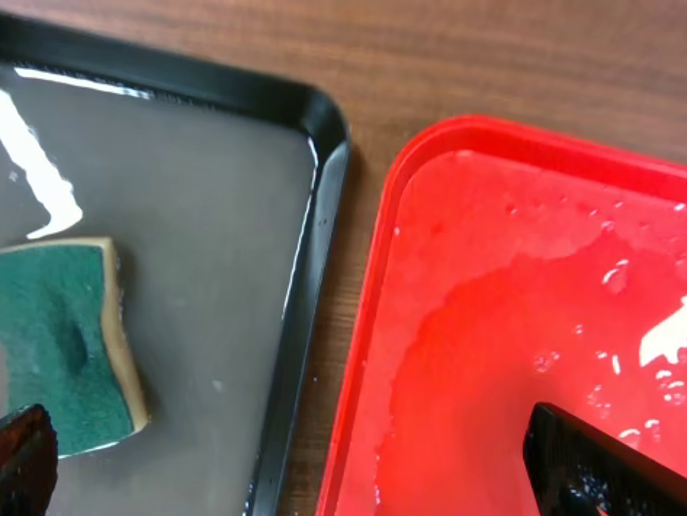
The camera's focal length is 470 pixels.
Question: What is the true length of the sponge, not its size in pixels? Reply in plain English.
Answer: My estimate is 88 millimetres.

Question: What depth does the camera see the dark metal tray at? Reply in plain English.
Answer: Roughly 230 millimetres from the viewpoint.

